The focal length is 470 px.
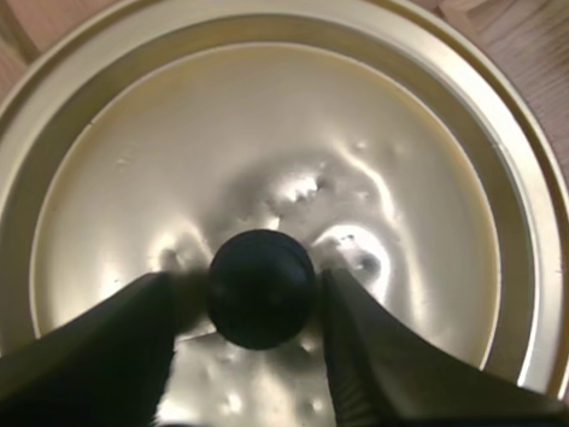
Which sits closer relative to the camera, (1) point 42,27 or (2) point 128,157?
(2) point 128,157

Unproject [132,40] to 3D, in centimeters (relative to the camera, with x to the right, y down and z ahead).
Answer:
(-4.2, -4.7, 12.7)

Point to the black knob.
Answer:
(262, 268)

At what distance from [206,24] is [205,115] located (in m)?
0.025

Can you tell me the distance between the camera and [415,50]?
4.91 inches

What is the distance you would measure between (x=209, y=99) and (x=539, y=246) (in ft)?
0.330

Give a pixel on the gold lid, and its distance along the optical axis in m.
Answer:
(269,132), 0.136 m

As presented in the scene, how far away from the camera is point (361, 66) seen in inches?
5.12

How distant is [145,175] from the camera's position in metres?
0.132

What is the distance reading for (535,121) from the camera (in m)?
0.123

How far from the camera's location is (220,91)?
0.135 meters

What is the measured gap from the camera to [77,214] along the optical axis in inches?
5.25

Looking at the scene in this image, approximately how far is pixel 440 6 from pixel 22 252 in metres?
0.168

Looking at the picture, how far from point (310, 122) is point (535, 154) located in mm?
62

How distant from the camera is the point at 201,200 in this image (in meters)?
0.136

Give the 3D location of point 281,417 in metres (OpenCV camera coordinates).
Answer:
(-0.001, 0.057, 0.133)

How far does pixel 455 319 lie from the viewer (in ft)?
0.422

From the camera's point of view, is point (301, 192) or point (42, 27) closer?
point (301, 192)
